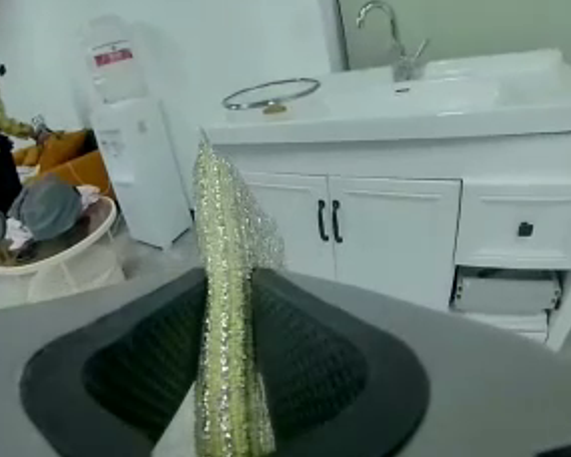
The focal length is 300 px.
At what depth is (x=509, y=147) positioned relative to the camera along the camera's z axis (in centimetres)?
51.9

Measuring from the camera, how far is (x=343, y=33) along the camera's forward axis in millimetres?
1046

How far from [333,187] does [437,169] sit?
24.2 centimetres

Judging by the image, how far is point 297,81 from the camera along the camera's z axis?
0.95 meters

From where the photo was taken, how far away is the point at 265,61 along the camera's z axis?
1.10m

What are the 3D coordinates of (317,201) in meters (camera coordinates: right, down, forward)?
(0.082, -0.067, 0.788)

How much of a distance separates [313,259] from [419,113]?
0.51m

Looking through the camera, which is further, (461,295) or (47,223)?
(47,223)

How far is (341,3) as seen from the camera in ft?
3.19

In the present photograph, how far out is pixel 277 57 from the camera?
1071mm

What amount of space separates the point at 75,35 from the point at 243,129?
1966 mm

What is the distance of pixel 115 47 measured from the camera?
117.8 cm

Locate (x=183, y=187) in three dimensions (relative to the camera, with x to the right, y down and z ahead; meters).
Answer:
(-0.619, -0.230, 1.782)

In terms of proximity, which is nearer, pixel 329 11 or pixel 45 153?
pixel 329 11

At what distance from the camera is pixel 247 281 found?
11.1cm

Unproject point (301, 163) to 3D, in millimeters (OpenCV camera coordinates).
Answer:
(42, -157, 744)

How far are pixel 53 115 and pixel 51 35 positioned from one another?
2.968 ft

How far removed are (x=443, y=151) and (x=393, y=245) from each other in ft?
0.88

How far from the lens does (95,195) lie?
1331 millimetres

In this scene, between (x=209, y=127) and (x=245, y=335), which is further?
(x=209, y=127)

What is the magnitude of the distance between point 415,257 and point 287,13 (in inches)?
36.73

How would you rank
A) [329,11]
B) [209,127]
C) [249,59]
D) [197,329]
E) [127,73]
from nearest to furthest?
[197,329] < [209,127] < [329,11] < [249,59] < [127,73]

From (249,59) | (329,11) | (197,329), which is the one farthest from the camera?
(249,59)
